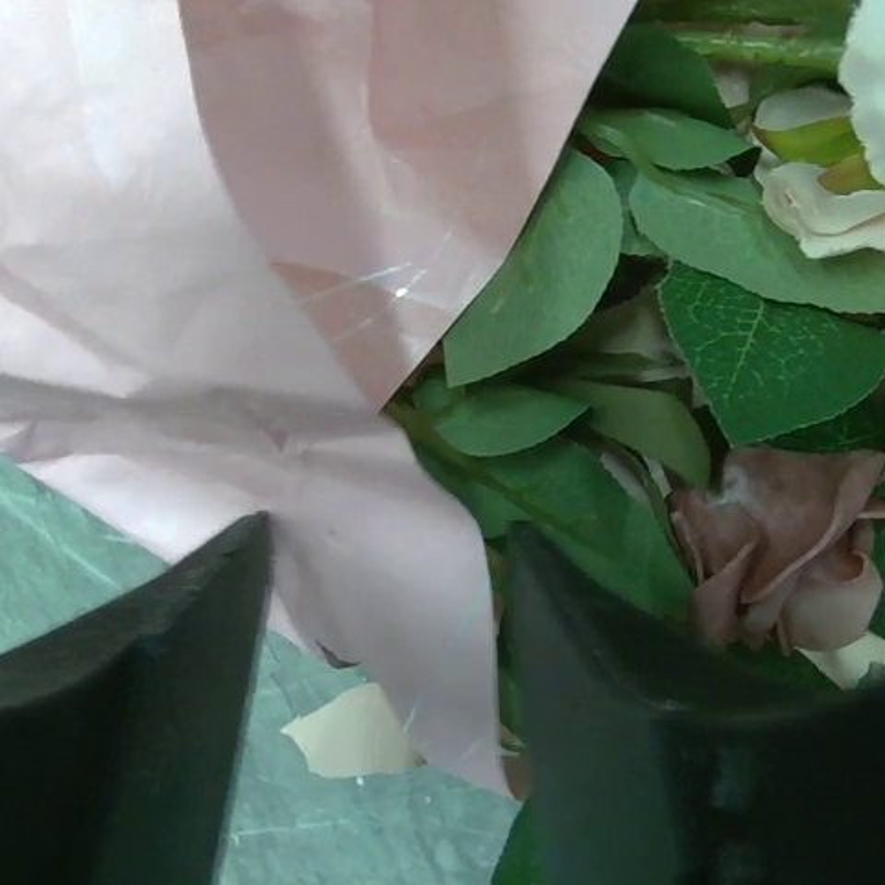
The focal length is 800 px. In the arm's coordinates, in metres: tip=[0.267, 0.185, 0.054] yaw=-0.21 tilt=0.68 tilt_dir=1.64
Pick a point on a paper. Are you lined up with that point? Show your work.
Paper: pixel (135, 336)
Where the gripper would land if lowered straight down: (381, 539)
Error right in the picture ≈ -0.040 m
Error up in the picture ≈ 0.039 m
Picture right, in the arm's axes = (cos(yaw), sin(yaw)) = (cos(-0.21), sin(-0.21)) = (0.978, -0.208)
Picture up, in the arm's axes = (-sin(yaw), cos(yaw)) = (0.208, 0.978)
Move = error right × picture right + error up × picture up = -0.040 × (0.978, -0.208) + 0.039 × (0.208, 0.978) = (-0.031, 0.046) m
New position = tip + move = (0.267, 0.185) + (-0.031, 0.046) = (0.236, 0.231) m
Distance to move = √((-0.031)² + 0.046²) = 0.055 m
Lined up (within 0.02 m)? 0.055 ≥ 0.02, so no
